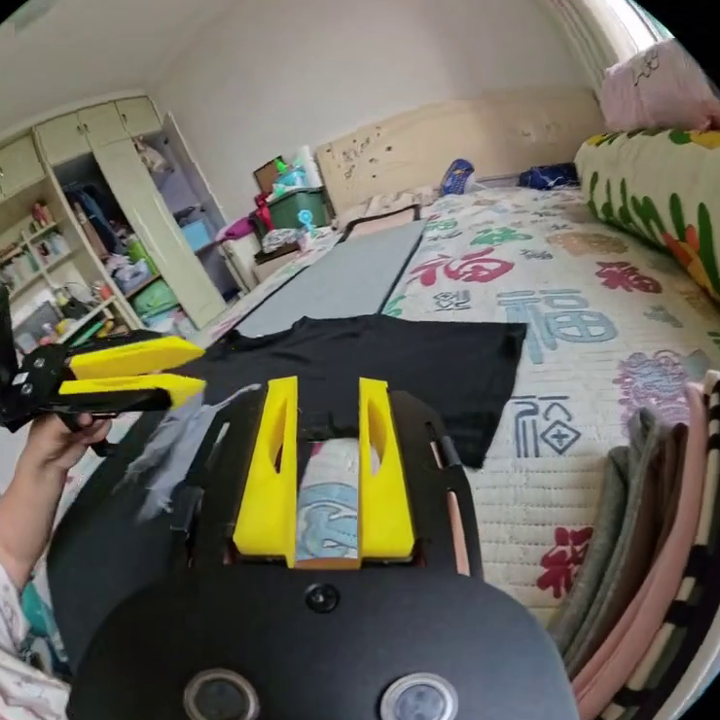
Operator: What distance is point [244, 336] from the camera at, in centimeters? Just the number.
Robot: 77.1
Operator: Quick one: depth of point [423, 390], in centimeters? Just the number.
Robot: 35.3
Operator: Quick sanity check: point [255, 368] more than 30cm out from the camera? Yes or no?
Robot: Yes
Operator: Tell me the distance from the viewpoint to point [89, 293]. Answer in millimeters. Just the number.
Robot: 2060
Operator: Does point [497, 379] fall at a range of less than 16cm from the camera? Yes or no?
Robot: No
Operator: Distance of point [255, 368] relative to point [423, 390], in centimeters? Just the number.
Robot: 38.4
